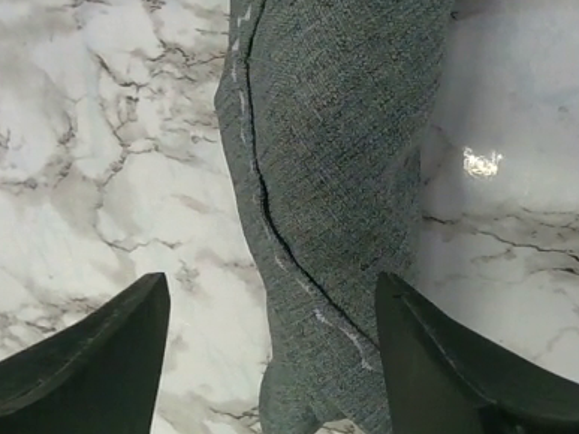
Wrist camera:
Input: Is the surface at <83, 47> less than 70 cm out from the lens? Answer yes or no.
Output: yes
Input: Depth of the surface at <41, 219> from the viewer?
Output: approximately 33.6 cm
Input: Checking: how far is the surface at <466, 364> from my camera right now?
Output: approximately 8.8 cm
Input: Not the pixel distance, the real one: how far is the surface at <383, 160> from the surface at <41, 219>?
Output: approximately 24.1 cm
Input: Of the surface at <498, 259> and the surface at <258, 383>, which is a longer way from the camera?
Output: the surface at <258, 383>
